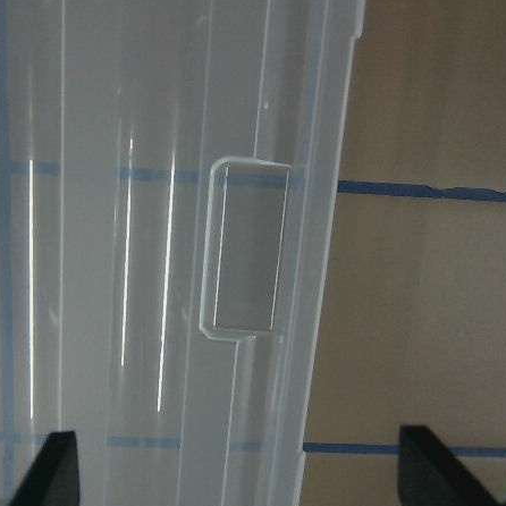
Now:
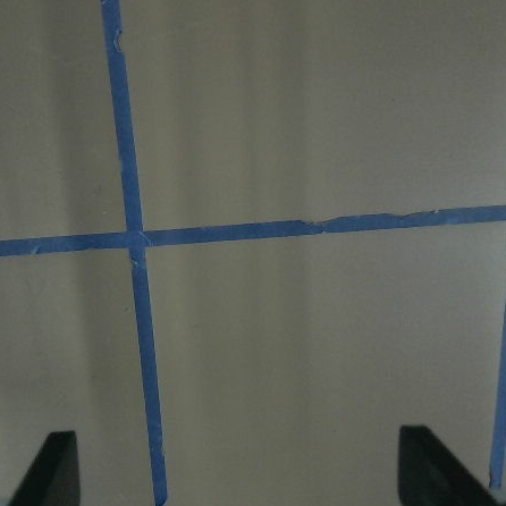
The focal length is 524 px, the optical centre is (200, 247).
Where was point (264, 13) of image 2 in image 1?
[430, 29]
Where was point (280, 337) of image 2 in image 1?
[396, 276]
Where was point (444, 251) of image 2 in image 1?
out of view
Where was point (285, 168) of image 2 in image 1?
[424, 145]
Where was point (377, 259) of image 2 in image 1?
[478, 223]
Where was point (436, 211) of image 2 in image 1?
out of view
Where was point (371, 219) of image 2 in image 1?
[479, 192]
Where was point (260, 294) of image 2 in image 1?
[387, 239]
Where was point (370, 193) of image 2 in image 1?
[481, 172]
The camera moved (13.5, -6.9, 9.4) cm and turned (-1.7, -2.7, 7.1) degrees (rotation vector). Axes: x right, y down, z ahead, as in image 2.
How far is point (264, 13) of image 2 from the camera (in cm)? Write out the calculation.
Same point in image 1: (430, 29)
Lens distortion: small
Without the rotation = (430, 29) rotated by (1.7, 2.7, -7.1) degrees = (432, -24)
Disparity in x = 432 - 264 = 168 px
Pixels from centre = 432 - 200 = 232 px
Depth = (focal length * move right - pixels from centre * move ahead) / disparity = (524 * 13.5 - 232 * 9.4) / 168 = (7074 - 2180.8) / 168 = 4893.2 / 168 = 29.1 cm
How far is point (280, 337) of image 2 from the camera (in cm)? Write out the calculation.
Same point in image 1: (396, 276)
Lens distortion: small
Without the rotation = (396, 276) rotated by (1.7, 2.7, -7.1) degrees = (426, 234)
Disparity in x = 426 - 280 = 146 px
Pixels from centre = 426 - 200 = 226 px
Depth = (focal length * move right - pixels from centre * move ahead) / disparity = (524 * 13.5 - 226 * 9.4) / 146 = (7074 - 2124.4) / 146 = 4949.6 / 146 = 33.9 cm
